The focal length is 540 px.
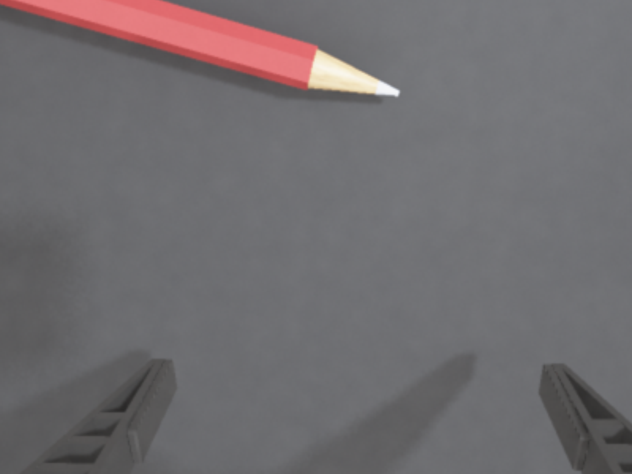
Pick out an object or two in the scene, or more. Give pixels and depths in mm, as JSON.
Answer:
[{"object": "pencil", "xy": [146, 21], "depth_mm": 125}]

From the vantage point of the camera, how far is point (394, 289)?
16.6 centimetres

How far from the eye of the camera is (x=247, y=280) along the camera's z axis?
0.17 m

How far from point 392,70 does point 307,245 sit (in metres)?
0.06

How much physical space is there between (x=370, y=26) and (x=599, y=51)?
0.06 metres

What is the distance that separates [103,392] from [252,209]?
0.09 metres

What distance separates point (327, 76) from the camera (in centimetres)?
13.0

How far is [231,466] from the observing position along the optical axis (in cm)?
20.2

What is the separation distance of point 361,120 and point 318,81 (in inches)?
0.73

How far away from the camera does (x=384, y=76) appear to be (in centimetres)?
13.8

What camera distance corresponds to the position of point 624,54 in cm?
13.3

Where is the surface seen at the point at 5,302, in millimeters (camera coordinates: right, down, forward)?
(-96, 20, 174)

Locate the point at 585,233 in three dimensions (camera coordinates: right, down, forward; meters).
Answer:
(0.079, -0.001, 0.155)

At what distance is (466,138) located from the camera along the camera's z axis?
144 millimetres

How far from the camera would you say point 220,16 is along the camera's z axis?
0.13 metres
